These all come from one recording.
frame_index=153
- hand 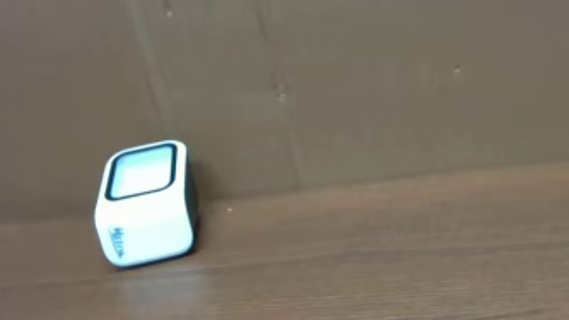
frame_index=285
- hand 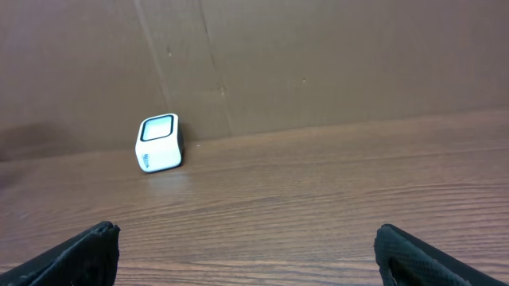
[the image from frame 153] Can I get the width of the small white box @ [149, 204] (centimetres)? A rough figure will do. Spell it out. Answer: Nine centimetres.
